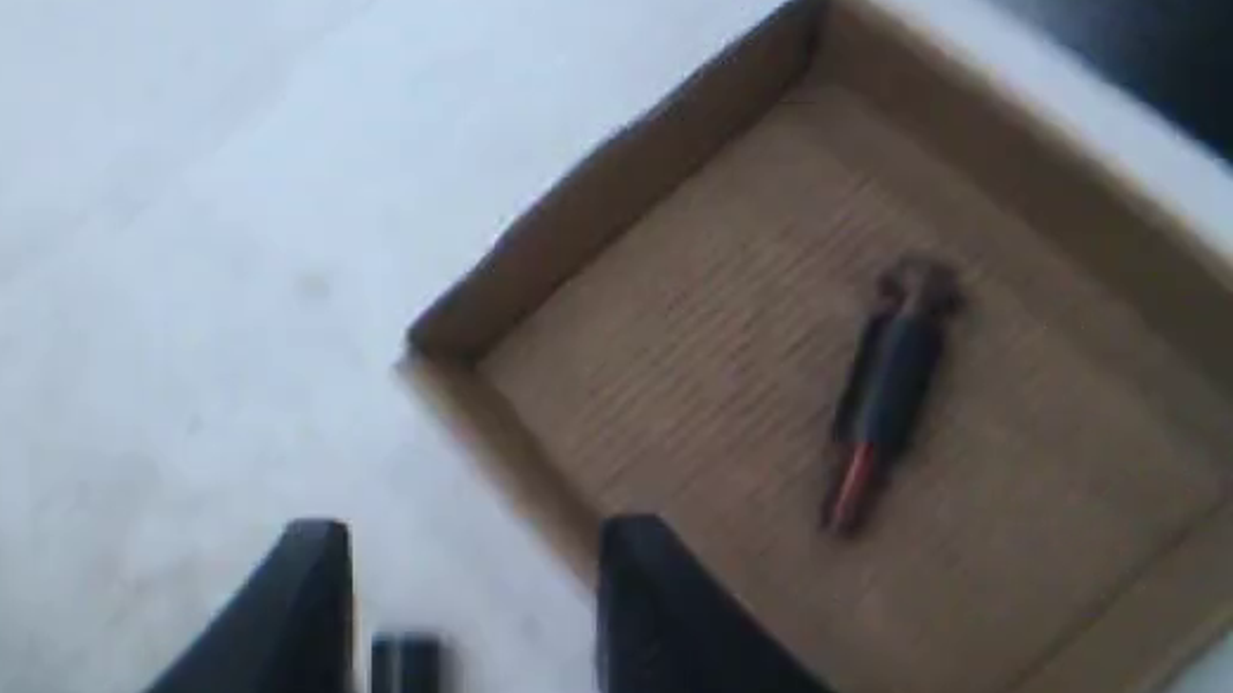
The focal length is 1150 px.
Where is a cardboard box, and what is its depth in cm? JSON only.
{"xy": [642, 353], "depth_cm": 29.8}
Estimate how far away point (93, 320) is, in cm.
33.3
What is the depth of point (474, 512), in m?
0.299
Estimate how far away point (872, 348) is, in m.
0.273
